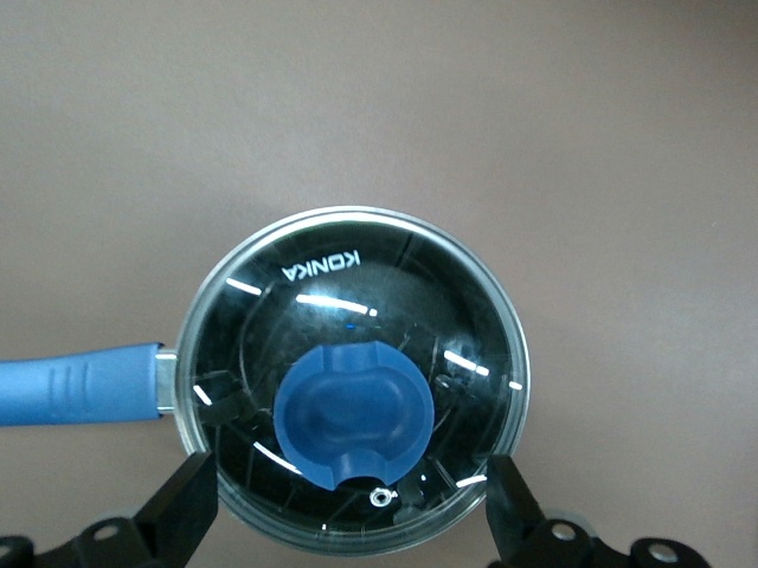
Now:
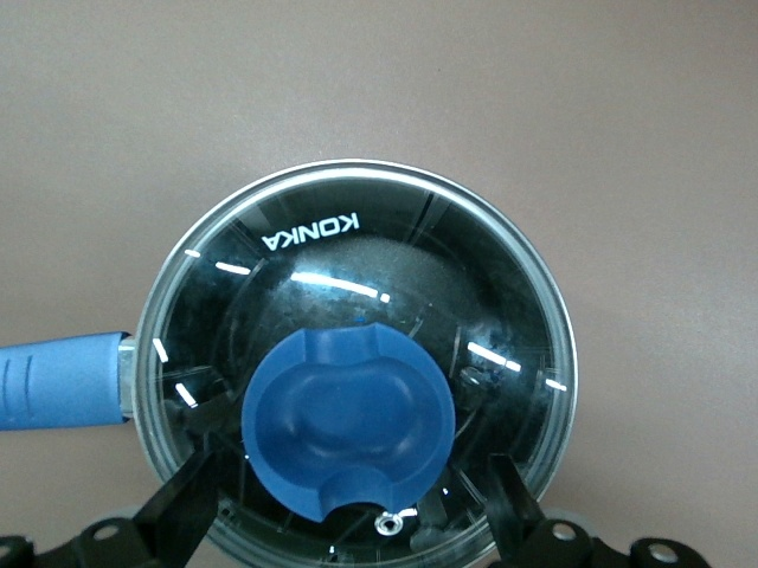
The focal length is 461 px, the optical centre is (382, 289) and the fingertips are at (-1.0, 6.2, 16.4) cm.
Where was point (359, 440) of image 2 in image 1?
[361, 429]
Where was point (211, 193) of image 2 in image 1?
[224, 220]
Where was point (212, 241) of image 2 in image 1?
[240, 272]
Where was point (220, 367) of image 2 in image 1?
[236, 370]
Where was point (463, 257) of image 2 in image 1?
[442, 281]
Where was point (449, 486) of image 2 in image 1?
[426, 474]
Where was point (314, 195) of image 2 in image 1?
[324, 236]
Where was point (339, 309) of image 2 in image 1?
[344, 327]
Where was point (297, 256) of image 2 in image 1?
[311, 285]
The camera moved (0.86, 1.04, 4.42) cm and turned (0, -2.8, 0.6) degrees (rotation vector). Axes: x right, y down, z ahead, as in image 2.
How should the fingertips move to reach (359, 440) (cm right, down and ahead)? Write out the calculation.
In image 1: (361, 429)
Lens distortion: small
Without the rotation = (361, 429) rotated by (0, 2.8, -0.6) degrees = (385, 429)
Disparity in x = 385 - 359 = 26 px
Pixels from centre = 385 - 382 = 3 px
Depth = (focal length * move right - pixels from centre * move ahead) / disparity = (461 * 0.86 - 3 * 4.42) / 26 = (396.46 - 13.26) / 26 = 383.2 / 26 = 14.7 cm
Right of the camera = (x - centre x) * depth / focal length = (359 - 382) * 14.7 / 461 = -0.7 cm
Down from the camera = (y - centre y) * depth / focal length = (440 - 289) * 14.7 / 461 = 4.8 cm
From the fingertips = (right, down, depth) - fingertips = (-0.7, 4.8, 14.7) - (-1.0, 6.2, 16.4) = (0.3, -1.4, -1.7) cm
Between the fingers? maybe
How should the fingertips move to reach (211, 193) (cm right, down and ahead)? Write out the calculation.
In image 1: (224, 220)
Lens distortion: small
Without the rotation = (224, 220) rotated by (0, 2.8, -0.6) degrees = (248, 223)
Disparity in x = 248 - 211 = 37 px
Pixels from centre = 248 - 382 = -134 px
Depth = (focal length * move right - pixels from centre * move ahead) / disparity = (461 * 0.86 - (-134) * 4.42) / 37 = (396.46 - (-592.28)) / 37 = 988.74 / 37 = 26.7 cm
Right of the camera = (x - centre x) * depth / focal length = (211 - 382) * 26.7 / 461 = -9.9 cm
Down from the camera = (y - centre y) * depth / focal length = (193 - 289) * 26.7 / 461 = -5.6 cm
From the fingertips = (right, down, depth) - fingertips = (-9.9, -5.6, 26.7) - (-1.0, 6.2, 16.4) = (-8.9, -11.8, 10.3) cm
Between the fingers? no
